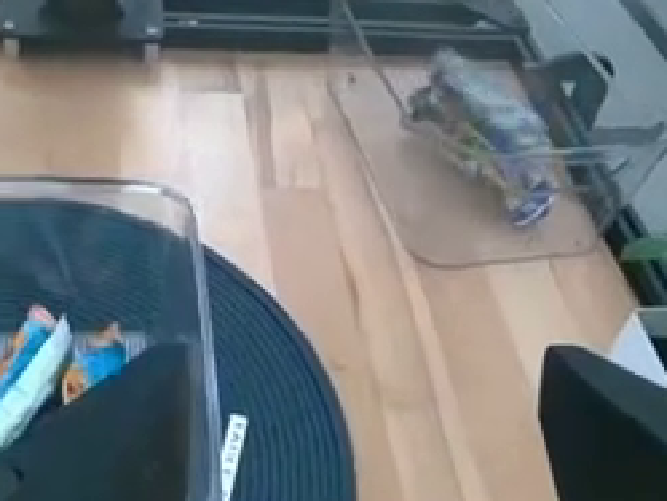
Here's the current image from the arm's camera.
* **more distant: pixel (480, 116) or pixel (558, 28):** pixel (558, 28)
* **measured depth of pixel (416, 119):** 26 inches
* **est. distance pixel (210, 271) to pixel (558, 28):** 15 inches
